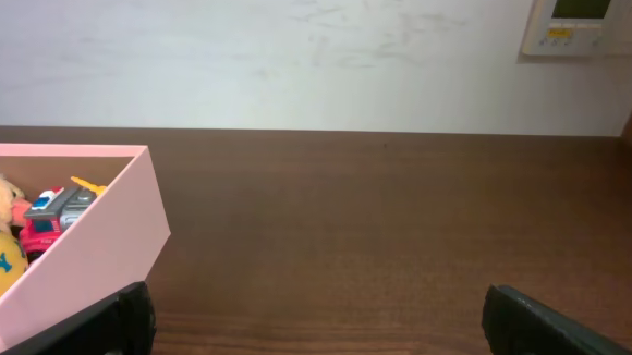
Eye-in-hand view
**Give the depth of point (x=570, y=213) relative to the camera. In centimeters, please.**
41.6 cm

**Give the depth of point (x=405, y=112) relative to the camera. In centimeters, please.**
60.6 cm

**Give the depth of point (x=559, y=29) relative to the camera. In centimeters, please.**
51.5 cm

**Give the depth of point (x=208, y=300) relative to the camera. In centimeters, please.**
30.4 cm

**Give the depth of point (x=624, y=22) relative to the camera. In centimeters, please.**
51.1 cm

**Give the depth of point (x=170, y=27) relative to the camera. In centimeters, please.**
54.1 cm

